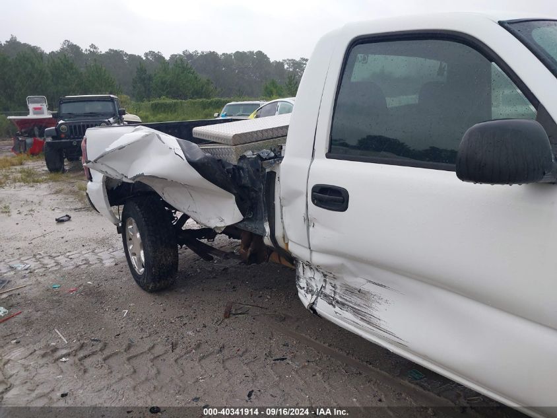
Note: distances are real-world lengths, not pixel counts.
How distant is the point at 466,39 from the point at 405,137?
454 millimetres

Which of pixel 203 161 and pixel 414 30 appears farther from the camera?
pixel 203 161

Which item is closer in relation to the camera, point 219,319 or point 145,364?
point 145,364

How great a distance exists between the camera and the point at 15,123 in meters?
17.3

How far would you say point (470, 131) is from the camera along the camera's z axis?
145cm

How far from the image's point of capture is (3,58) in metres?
30.1

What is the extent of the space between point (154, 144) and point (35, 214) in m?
5.32

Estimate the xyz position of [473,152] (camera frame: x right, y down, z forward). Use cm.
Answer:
(61, -18, 144)

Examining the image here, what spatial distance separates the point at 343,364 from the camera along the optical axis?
2883 mm

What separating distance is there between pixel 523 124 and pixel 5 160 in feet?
52.4

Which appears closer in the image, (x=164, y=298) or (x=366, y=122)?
(x=366, y=122)

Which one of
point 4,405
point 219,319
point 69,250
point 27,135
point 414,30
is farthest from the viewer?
point 27,135

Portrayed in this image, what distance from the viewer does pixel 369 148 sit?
2175 millimetres

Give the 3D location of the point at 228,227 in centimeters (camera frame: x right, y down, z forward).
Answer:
(-38, 14, 344)

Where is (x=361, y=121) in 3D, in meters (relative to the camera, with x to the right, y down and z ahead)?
(0.41, -0.43, 2.25)

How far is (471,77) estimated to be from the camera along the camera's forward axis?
183 centimetres

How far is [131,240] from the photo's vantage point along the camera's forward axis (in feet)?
13.7

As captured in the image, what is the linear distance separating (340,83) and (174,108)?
36.1 metres

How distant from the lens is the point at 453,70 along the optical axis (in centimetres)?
189

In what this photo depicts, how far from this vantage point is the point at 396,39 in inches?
84.4

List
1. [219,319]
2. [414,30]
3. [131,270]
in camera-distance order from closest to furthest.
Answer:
[414,30], [219,319], [131,270]

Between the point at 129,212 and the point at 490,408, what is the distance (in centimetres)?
305

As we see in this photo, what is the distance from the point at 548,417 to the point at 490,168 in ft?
2.98
